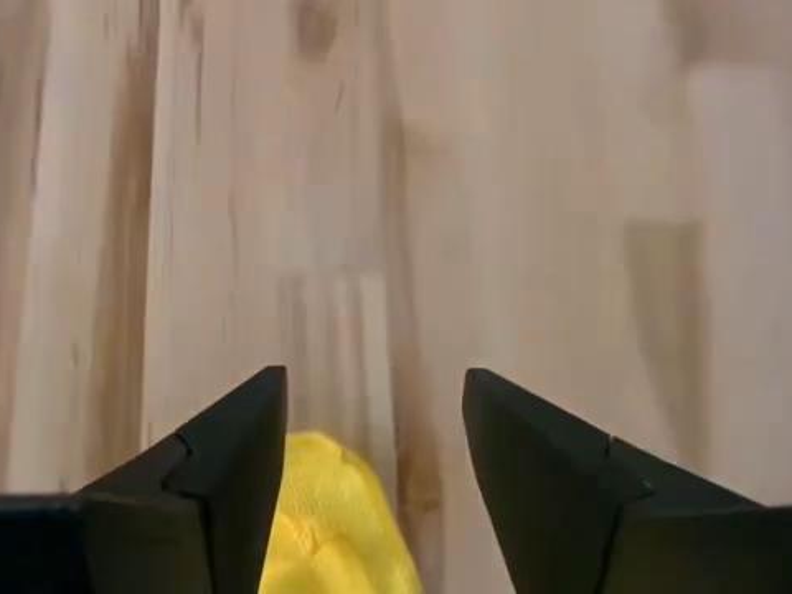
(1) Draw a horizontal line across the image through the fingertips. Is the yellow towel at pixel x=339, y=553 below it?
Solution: Yes
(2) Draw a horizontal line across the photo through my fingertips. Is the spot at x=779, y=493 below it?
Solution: Yes
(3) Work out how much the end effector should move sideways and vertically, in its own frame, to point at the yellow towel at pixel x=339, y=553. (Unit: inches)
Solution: 0.4 left, 2.8 down
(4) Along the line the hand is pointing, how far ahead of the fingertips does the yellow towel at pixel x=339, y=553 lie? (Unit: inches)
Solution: 1.2
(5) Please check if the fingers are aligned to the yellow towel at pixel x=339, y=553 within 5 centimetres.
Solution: No
